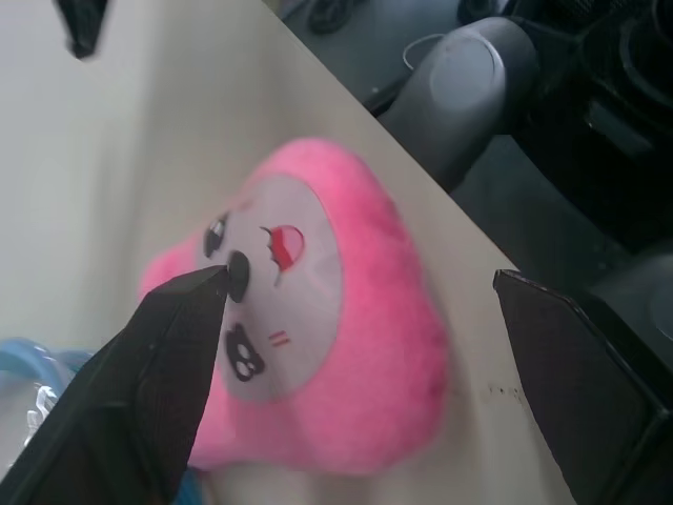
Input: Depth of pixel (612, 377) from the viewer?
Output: 64 millimeters.
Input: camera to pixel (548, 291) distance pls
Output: 79 millimeters.
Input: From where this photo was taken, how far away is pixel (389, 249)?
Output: 100 millimeters.
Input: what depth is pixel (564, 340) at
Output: 75 millimeters.
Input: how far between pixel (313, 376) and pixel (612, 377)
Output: 56 millimeters.
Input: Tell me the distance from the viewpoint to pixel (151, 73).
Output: 226 millimeters.
